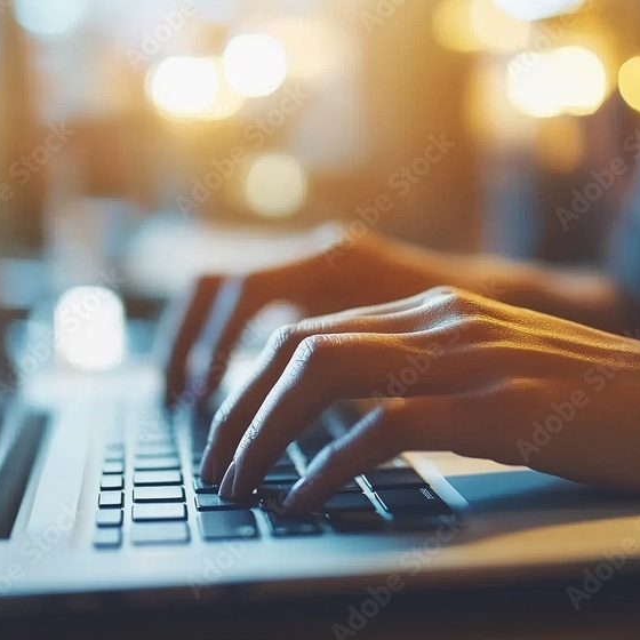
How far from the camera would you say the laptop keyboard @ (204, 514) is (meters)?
0.302 m.

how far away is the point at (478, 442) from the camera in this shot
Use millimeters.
315 mm.

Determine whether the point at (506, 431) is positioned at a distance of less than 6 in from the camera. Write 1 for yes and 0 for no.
0

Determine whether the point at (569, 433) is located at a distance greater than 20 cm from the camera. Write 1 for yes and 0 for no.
1

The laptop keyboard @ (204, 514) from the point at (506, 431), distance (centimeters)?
8.9 cm.

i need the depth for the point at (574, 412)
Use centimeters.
32.0 cm.

